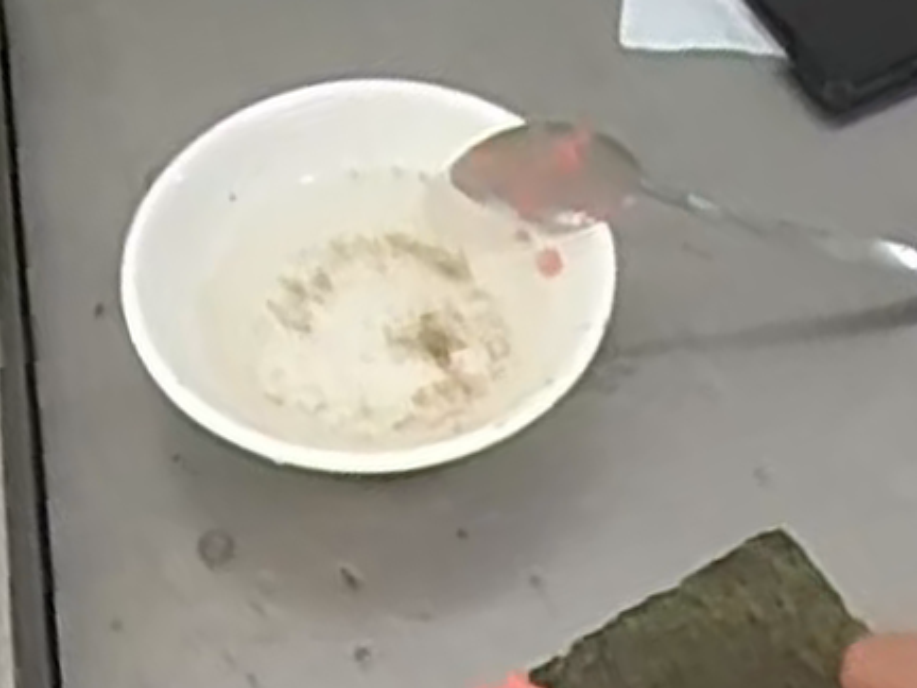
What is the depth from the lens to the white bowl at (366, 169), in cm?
52.8
